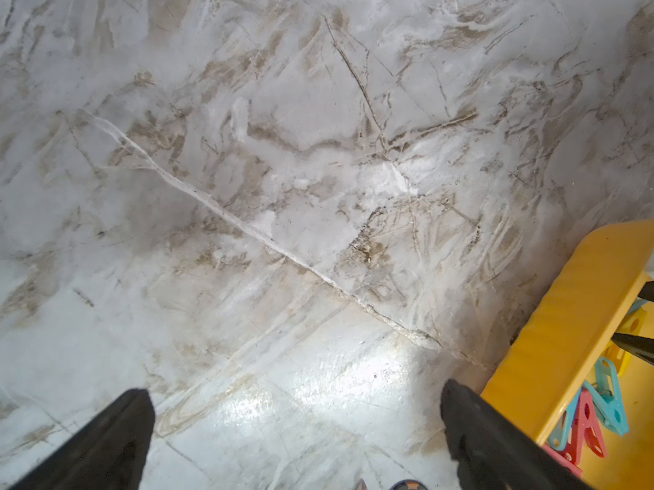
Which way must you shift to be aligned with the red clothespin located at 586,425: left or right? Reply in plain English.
Hmm, right.
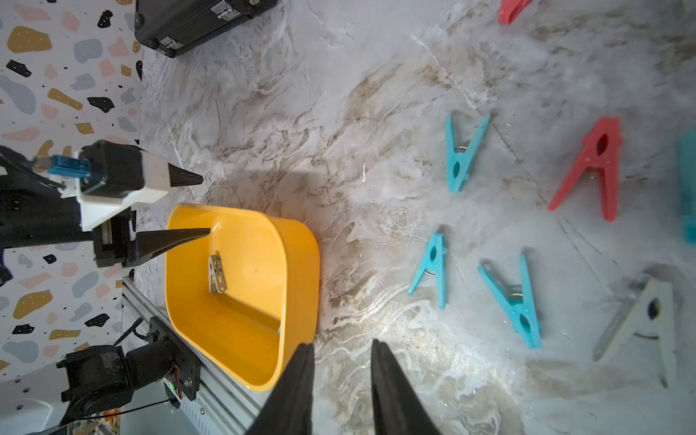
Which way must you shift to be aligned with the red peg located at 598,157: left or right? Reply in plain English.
Hmm, right.
